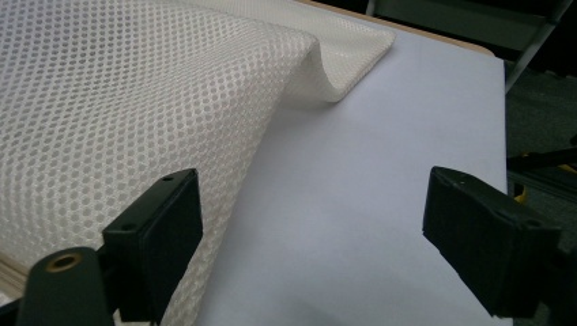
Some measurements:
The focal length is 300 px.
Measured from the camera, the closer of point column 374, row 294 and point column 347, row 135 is point column 374, row 294.
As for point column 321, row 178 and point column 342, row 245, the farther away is point column 321, row 178.
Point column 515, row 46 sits 61in from the camera.
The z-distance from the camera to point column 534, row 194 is 49in.
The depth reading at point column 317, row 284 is 6in.
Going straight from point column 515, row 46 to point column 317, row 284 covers 77in.
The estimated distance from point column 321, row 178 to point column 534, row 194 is 58in.
